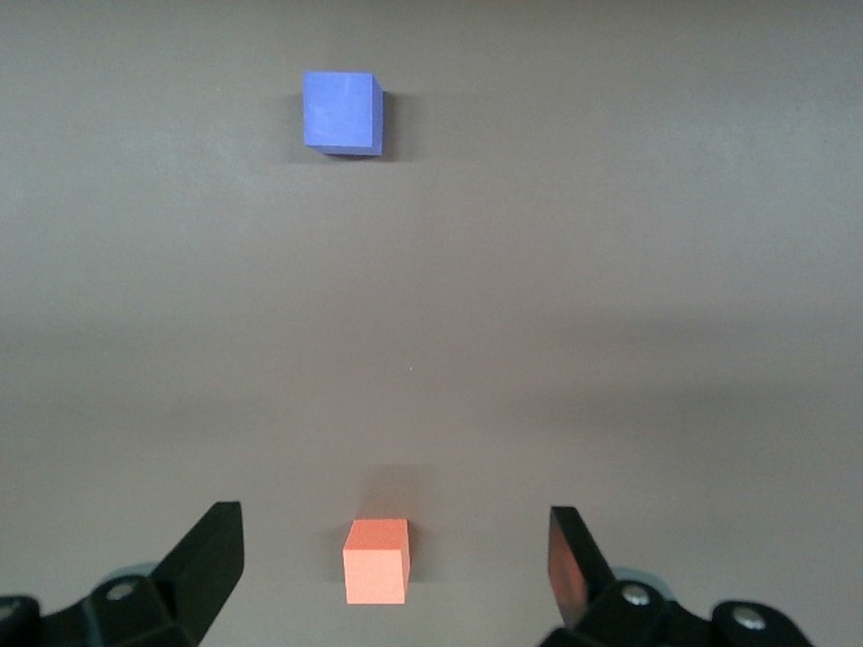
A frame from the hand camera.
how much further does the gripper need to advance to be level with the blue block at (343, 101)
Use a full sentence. Looking down the gripper's axis, the fingertips are behind the blue block at (343, 101) by 304 mm.
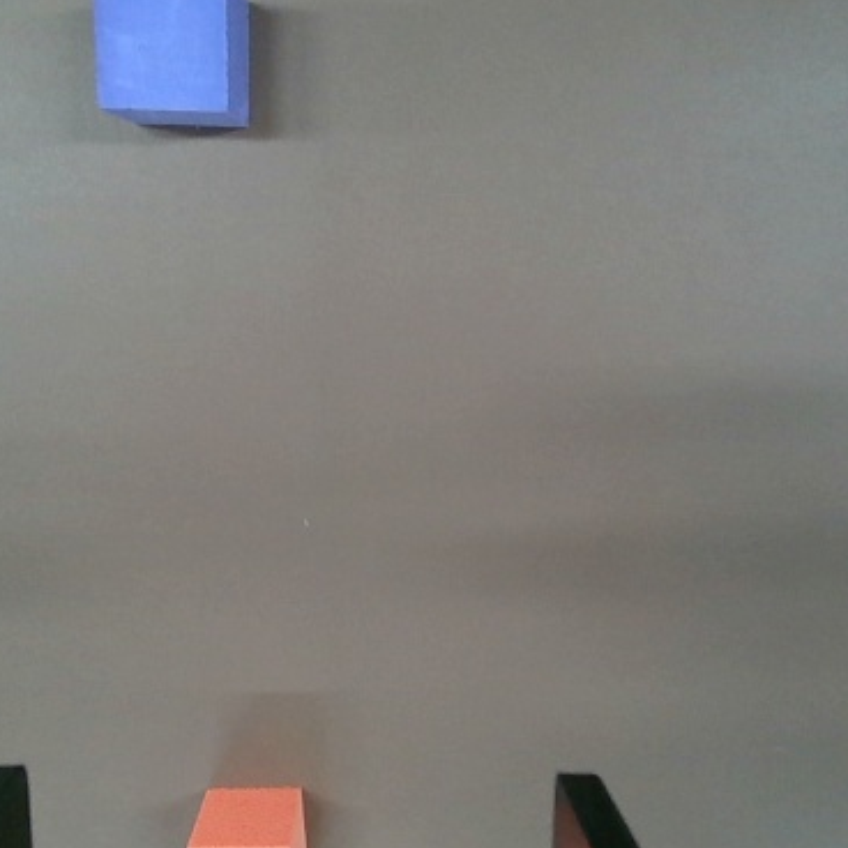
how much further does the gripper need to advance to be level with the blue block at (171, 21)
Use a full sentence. Looking down the gripper's axis, the fingertips are behind the blue block at (171, 21) by 256 mm.
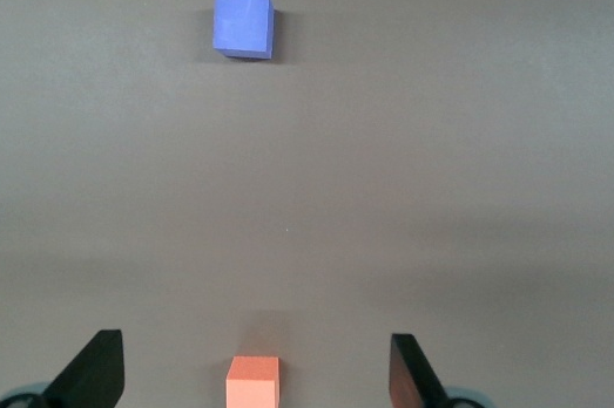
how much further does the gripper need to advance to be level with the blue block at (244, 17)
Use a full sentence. Looking down the gripper's axis, the fingertips are behind the blue block at (244, 17) by 356 mm.
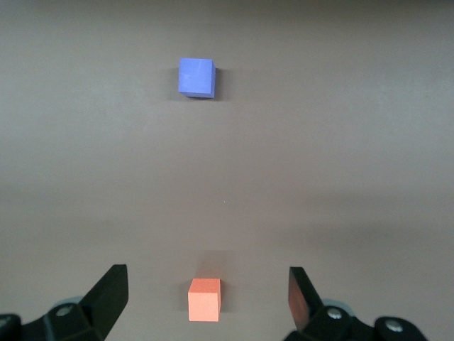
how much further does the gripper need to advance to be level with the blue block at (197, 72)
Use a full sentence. Looking down the gripper's axis, the fingertips are behind the blue block at (197, 72) by 355 mm.
